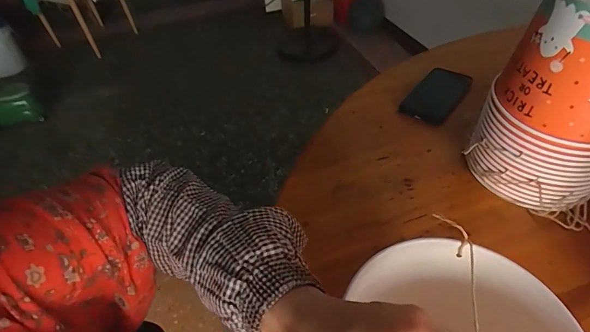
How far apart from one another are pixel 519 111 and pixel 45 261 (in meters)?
0.477

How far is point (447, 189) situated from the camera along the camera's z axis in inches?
19.54

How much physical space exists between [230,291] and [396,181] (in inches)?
13.64

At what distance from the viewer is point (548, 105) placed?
37.8cm

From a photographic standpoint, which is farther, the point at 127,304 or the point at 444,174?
the point at 444,174

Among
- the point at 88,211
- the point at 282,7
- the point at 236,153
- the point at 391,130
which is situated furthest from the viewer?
the point at 282,7

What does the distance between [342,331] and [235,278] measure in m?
0.081

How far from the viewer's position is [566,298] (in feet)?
1.258

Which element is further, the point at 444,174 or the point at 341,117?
the point at 341,117

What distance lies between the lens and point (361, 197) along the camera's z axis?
19.55 inches

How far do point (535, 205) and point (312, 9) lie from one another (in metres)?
2.372

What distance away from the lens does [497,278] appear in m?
0.267

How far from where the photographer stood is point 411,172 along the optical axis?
0.524 metres

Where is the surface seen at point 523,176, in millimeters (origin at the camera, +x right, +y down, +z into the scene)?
(284, 13, 439)

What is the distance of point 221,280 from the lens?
9.28 inches

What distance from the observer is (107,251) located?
11.00 inches

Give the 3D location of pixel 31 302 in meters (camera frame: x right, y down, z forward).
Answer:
(-0.170, 0.088, 0.228)

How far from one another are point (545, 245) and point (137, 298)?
0.457 metres

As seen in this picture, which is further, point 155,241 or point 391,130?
point 391,130

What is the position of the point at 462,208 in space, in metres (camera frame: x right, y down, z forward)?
(0.223, 0.057, 0.471)

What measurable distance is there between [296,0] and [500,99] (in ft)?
7.724

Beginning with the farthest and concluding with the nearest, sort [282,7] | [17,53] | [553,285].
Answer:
1. [282,7]
2. [17,53]
3. [553,285]

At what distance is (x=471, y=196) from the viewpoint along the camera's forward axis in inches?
19.09
